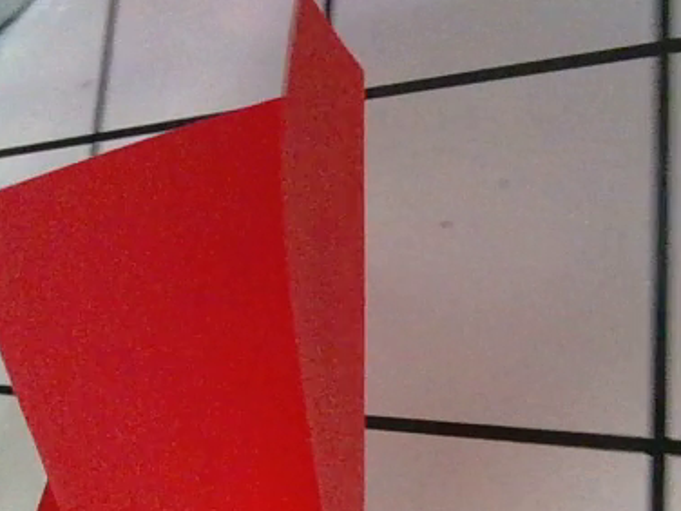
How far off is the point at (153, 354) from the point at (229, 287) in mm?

16mm

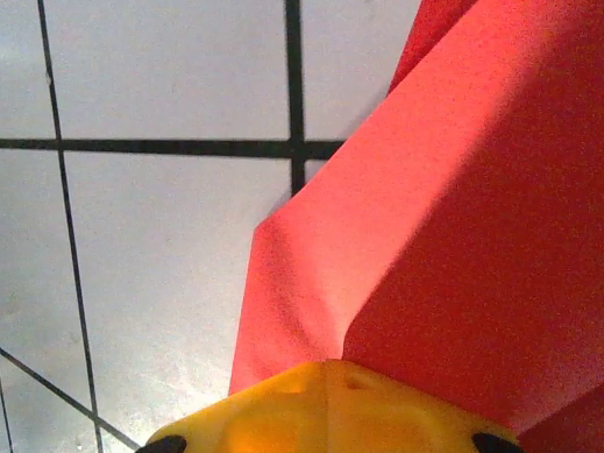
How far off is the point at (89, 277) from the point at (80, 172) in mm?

35mm

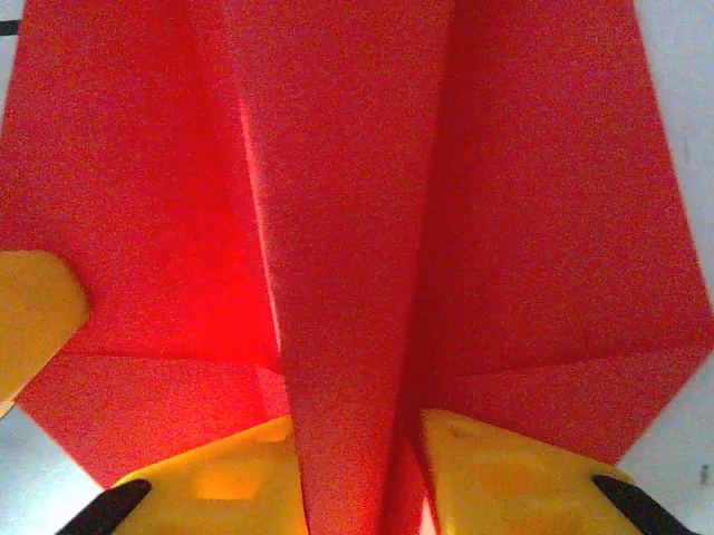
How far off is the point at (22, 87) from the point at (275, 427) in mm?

78mm

